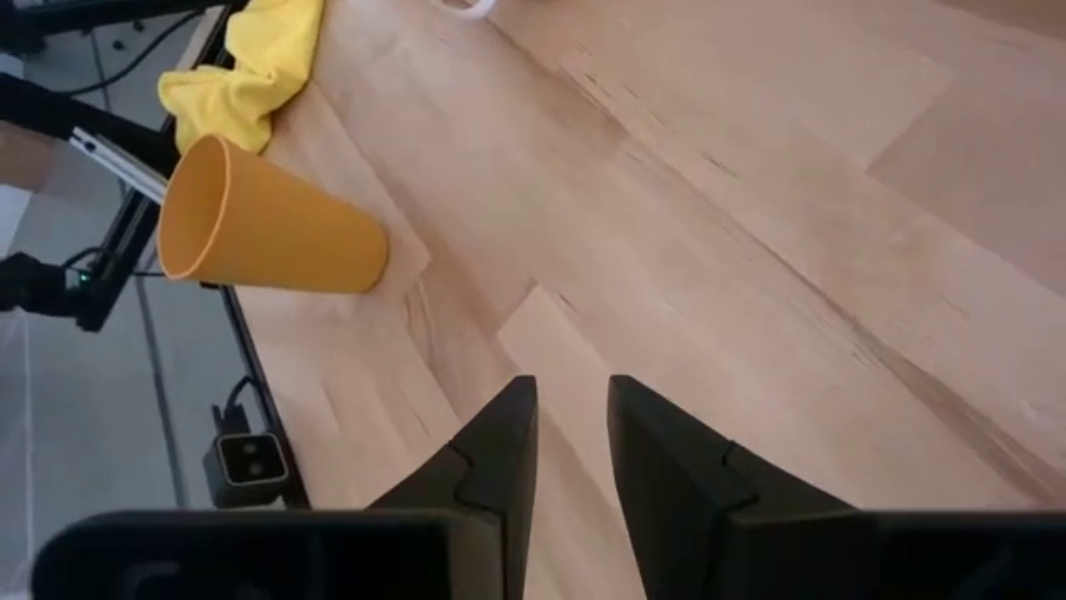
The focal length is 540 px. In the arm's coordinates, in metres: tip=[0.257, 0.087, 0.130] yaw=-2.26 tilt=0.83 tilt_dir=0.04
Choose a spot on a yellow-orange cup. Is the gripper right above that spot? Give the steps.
Yellow-orange cup: at (257, 230)
Going straight down, the gripper lands at: (764, 412)
Gap right in the picture ≈ -0.233 m
Gap up in the picture ≈ 0.099 m
Picture right, in the arm's axes = (cos(yaw), sin(yaw)) = (cos(-2.26), sin(-2.26)) = (-0.636, -0.772)
Picture up, in the arm's axes = (-sin(yaw), cos(yaw)) = (0.772, -0.636)
Move = gap right × picture right + gap up × picture up = -0.233 × (-0.636, -0.772) + 0.099 × (0.772, -0.636) = (0.225, 0.117) m
New position = tip + move = (0.257, 0.087) + (0.225, 0.117) = (0.482, 0.204) m
Distance to move = √(0.225² + 0.117²) = 0.254 m
Lined up (within 0.02 m)? 0.254 ≥ 0.02, so no
